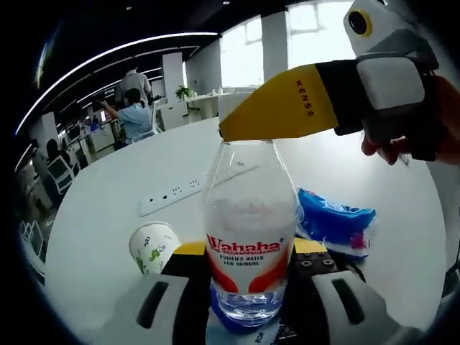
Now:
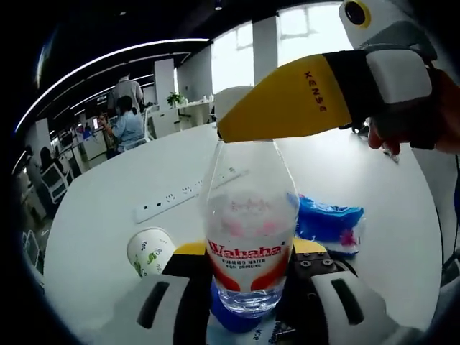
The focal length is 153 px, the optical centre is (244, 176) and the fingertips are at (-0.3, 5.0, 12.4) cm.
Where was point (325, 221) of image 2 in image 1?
[336, 222]
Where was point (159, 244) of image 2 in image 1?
[164, 240]
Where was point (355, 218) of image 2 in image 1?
[366, 220]
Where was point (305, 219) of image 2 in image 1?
[315, 219]
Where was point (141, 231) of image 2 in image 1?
[145, 226]
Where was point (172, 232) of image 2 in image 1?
[178, 227]
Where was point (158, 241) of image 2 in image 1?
[162, 237]
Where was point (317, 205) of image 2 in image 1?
[329, 205]
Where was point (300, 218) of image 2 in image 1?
[310, 217]
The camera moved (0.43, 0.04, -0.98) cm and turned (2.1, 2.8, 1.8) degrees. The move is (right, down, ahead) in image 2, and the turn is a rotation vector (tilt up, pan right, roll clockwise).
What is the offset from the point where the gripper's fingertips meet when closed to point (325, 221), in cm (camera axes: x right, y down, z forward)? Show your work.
Same point in image 1: (336, 222)
Lens distortion: too large to triangulate
Estimated depth ≈ 18.4 cm
Right of the camera ≈ 11.2 cm
Down from the camera ≈ 6.2 cm
From the fingertips = (right, down, depth) − fingertips = (11.2, 6.2, 18.4) − (-0.3, 5.0, 12.4) = (11.5, 1.2, 6.0) cm
Between the fingers? no
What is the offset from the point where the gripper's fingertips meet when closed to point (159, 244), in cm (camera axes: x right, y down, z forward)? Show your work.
Same point in image 1: (164, 240)
Lens distortion: too large to triangulate
Estimated depth ≈ 13.5 cm
Right of the camera ≈ -9.2 cm
Down from the camera ≈ 7.3 cm
From the fingertips = (right, down, depth) − fingertips = (-9.2, 7.3, 13.5) − (-0.3, 5.0, 12.4) = (-8.9, 2.3, 1.1) cm
Between the fingers? no
